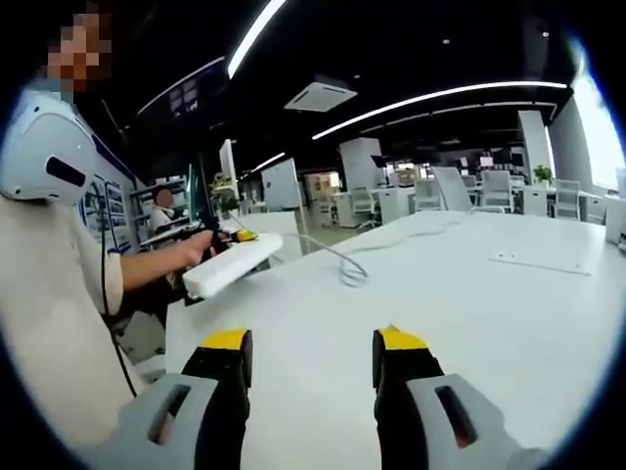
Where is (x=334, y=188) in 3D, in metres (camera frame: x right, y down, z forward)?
(0.565, -1.282, 5.239)

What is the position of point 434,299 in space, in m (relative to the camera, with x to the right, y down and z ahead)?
(0.185, 0.093, 0.263)

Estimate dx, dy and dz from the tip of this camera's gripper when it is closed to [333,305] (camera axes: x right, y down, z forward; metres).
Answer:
(0.021, 0.051, 0.183)

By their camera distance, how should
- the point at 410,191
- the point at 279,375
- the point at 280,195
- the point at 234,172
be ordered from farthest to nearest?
1. the point at 410,191
2. the point at 234,172
3. the point at 280,195
4. the point at 279,375

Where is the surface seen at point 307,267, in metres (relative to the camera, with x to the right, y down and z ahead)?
(-0.011, 0.071, 0.489)

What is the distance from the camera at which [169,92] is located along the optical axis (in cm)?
61.2

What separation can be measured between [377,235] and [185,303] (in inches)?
23.34

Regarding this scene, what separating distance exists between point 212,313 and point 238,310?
52 millimetres

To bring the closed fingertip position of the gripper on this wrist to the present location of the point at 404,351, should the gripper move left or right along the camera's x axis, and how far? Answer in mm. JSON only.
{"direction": "right", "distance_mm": 29}

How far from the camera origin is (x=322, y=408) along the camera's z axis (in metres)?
0.135

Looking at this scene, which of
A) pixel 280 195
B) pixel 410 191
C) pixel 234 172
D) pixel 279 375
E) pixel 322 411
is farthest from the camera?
pixel 410 191

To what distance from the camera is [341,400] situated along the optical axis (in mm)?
141

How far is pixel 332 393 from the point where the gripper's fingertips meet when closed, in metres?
0.093

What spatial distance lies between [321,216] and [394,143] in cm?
296.5

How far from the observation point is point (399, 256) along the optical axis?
17.95 inches

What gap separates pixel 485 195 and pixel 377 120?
11.663ft

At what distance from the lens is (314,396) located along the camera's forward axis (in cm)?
15.1

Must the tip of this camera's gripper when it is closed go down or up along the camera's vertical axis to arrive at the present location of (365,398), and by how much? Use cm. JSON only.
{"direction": "down", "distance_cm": 8.8}

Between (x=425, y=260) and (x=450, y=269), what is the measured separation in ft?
0.230

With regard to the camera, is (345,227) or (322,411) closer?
(322,411)

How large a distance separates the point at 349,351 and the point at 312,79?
3099 mm

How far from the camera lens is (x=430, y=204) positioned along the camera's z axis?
3003mm

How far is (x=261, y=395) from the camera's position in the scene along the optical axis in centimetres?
15.6

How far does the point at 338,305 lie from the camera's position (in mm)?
305

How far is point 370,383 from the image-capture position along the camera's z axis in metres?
0.155

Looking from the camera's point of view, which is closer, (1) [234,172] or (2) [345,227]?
(1) [234,172]
